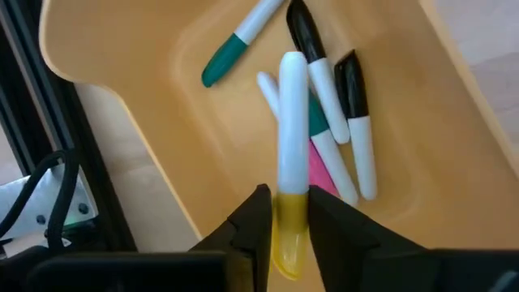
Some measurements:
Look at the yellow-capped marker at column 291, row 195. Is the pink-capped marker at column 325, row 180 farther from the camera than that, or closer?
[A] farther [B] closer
[A]
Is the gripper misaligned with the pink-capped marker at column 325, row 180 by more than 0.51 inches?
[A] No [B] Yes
[B]
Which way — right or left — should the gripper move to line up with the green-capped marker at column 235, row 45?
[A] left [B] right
[A]
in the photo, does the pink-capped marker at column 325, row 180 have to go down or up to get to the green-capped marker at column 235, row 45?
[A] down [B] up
[B]
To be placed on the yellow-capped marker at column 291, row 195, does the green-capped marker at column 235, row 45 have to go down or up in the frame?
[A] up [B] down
[B]
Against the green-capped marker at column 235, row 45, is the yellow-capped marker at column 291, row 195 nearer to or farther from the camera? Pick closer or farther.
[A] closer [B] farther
[A]
